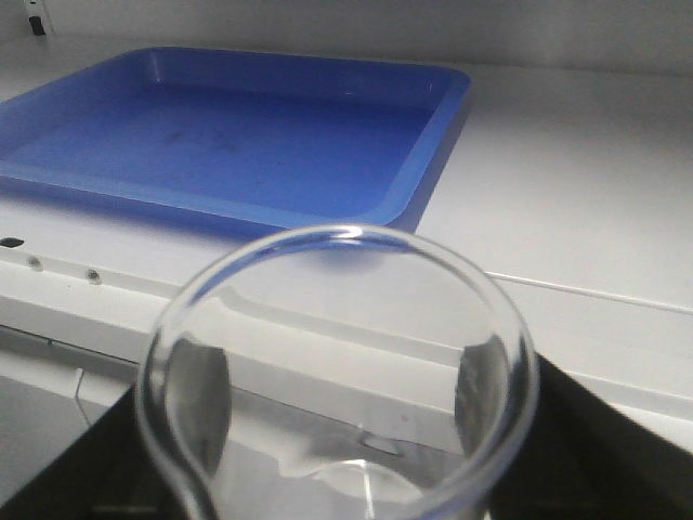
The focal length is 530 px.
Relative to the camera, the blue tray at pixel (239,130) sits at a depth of 43.9 cm.
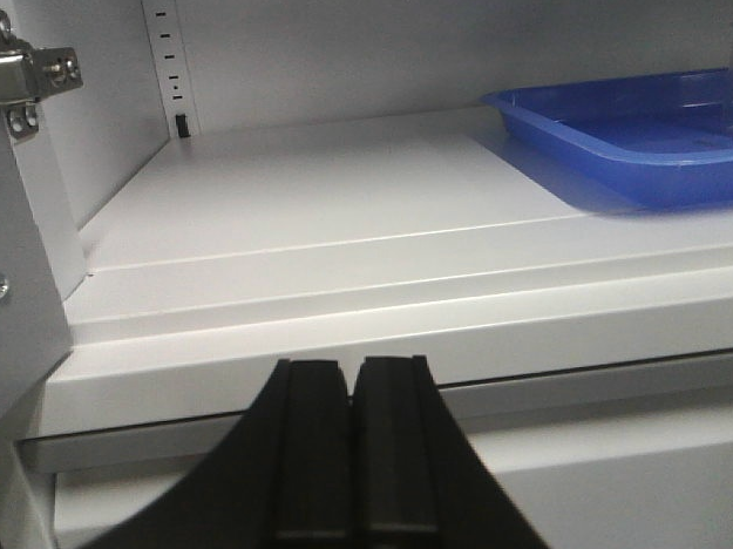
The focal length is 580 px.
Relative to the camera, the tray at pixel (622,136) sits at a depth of 45.3 cm.
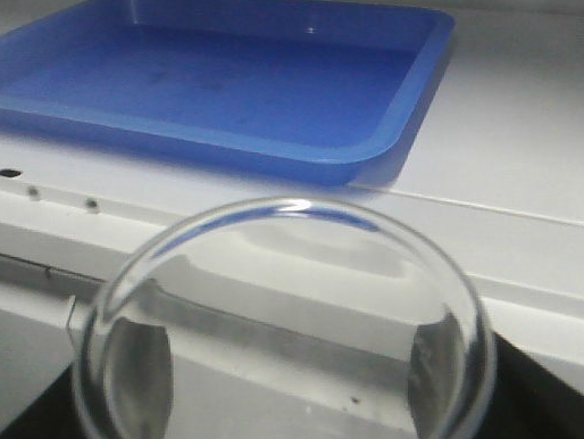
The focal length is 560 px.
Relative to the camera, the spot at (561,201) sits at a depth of 30.1 cm.
